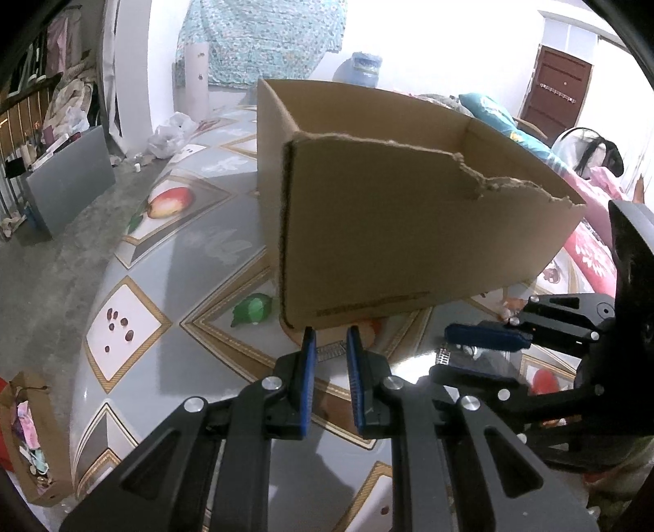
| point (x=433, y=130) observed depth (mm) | 273 |
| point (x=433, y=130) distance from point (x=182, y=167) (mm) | 327 |
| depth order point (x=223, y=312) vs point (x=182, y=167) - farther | point (x=182, y=167) |
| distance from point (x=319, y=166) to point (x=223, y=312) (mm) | 113 |
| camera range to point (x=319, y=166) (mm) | 67 |
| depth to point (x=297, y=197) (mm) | 75 |
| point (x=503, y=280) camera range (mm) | 179 |
